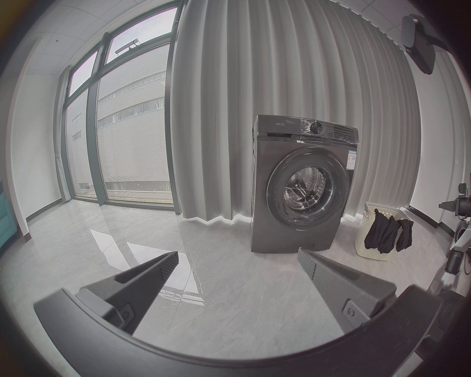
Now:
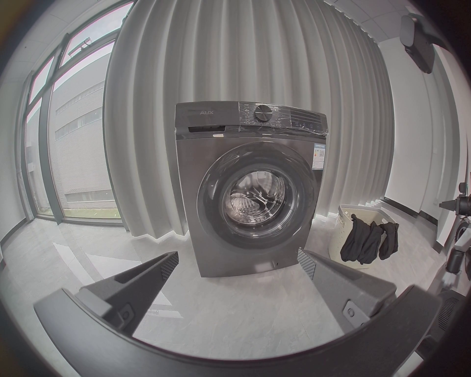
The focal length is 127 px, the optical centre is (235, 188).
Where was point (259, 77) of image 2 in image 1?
[304, 91]
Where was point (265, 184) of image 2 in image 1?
[311, 178]
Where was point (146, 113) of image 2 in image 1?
[210, 114]
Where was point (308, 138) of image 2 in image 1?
[344, 146]
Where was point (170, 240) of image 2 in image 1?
[218, 223]
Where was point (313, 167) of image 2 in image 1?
[347, 168]
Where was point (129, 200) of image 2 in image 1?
[187, 186]
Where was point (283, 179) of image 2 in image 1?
[325, 174]
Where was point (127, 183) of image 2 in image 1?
[187, 172]
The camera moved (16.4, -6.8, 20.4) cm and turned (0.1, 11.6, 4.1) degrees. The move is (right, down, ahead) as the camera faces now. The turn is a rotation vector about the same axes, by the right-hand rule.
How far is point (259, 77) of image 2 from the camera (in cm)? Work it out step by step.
In image 1: (304, 91)
Lens distortion: too large to triangulate
Depth ≈ 69.9 cm
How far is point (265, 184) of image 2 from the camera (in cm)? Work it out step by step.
In image 1: (311, 178)
Lens distortion: too large to triangulate
Depth ≈ 54.0 cm
